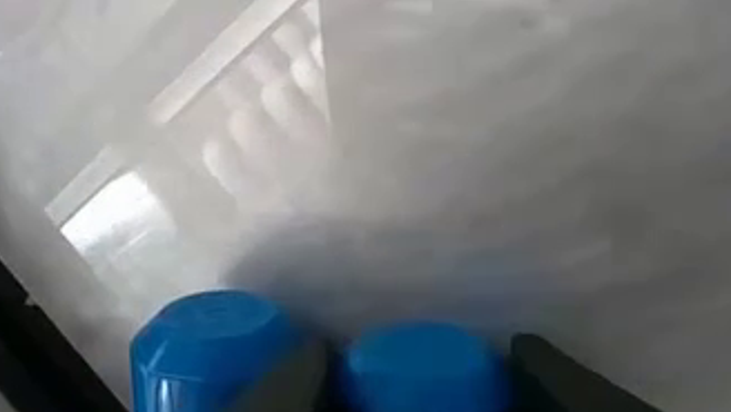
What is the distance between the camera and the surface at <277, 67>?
approximately 10.3 cm
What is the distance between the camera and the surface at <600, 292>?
approximately 10.2 cm
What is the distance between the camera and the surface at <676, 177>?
approximately 9.2 cm
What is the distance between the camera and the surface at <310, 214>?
approximately 11.2 cm
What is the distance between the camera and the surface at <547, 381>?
approximately 8.5 cm
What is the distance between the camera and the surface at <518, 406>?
approximately 8.9 cm
